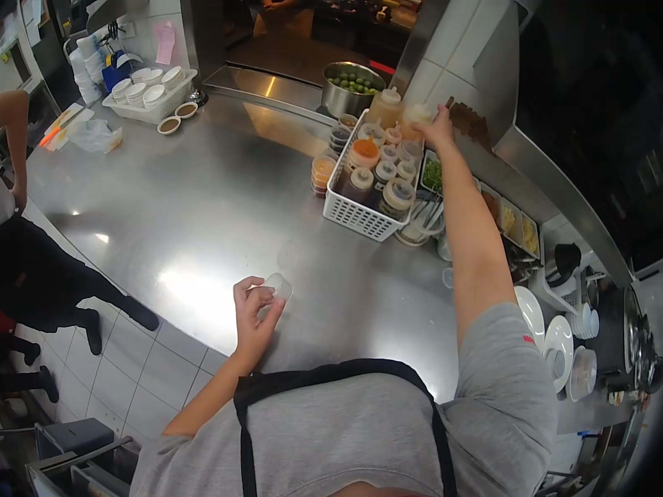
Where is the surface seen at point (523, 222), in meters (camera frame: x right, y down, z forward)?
(0.576, -0.078, 0.599)

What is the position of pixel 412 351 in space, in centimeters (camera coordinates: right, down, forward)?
(17.6, 21.8, 49.4)

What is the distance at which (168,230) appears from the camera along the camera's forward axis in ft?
1.561

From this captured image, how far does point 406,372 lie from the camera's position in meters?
0.252

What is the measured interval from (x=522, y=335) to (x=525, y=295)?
50.1cm

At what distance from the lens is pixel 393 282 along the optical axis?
0.559 m

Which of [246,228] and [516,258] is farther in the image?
[516,258]

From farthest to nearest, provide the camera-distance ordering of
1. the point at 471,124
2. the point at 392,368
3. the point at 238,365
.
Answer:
the point at 471,124 > the point at 238,365 > the point at 392,368

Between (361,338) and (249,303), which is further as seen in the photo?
(361,338)

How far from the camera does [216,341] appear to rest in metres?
0.411

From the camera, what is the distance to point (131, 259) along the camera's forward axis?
1.397 ft

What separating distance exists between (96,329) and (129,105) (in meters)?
1.313

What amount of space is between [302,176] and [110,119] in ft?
2.376

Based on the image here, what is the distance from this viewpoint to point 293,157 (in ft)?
2.021

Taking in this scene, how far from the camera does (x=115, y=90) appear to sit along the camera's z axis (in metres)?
0.464

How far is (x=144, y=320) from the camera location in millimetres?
1007

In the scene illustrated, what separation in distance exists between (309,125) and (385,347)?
63.5 centimetres

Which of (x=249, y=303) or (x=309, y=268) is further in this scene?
(x=309, y=268)

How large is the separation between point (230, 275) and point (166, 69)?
2.317 ft

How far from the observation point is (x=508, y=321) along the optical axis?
0.201 m

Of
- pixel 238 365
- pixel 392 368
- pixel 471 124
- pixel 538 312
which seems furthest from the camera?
pixel 538 312

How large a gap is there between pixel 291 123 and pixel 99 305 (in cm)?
145.5

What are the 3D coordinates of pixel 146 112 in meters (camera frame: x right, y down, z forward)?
(-0.508, -0.388, 0.494)
